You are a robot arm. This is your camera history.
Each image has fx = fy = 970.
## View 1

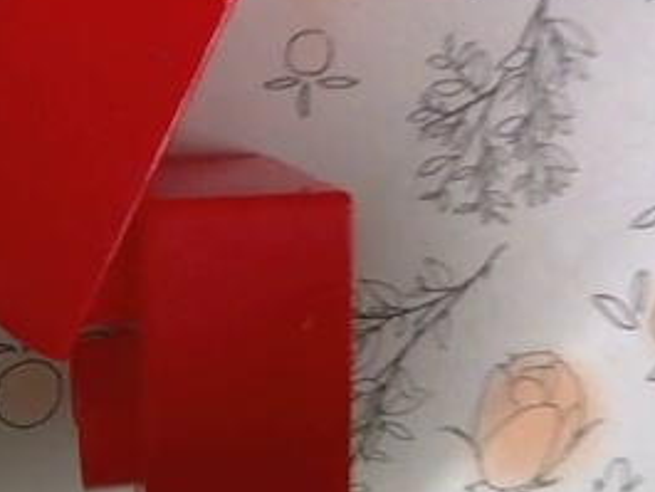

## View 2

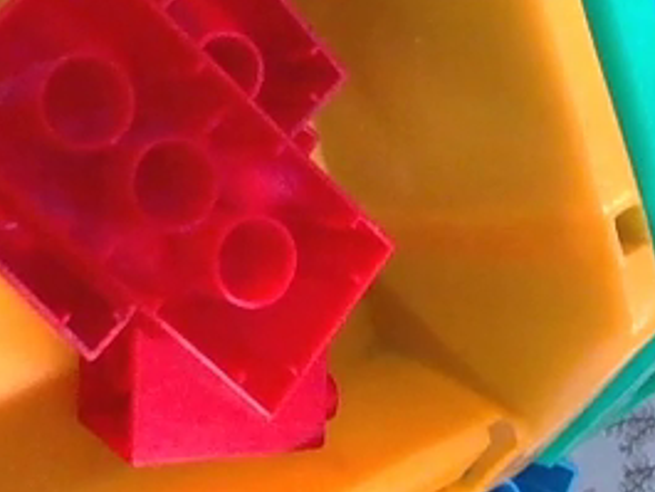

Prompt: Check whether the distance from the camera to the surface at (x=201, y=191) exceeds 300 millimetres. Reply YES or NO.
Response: NO

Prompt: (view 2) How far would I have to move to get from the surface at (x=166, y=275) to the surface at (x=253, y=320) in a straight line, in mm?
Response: 14

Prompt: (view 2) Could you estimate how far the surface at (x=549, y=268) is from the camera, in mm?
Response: 162

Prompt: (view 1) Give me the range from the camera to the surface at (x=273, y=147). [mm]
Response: 116

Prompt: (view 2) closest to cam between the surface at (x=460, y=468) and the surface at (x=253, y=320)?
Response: surface at (x=253, y=320)

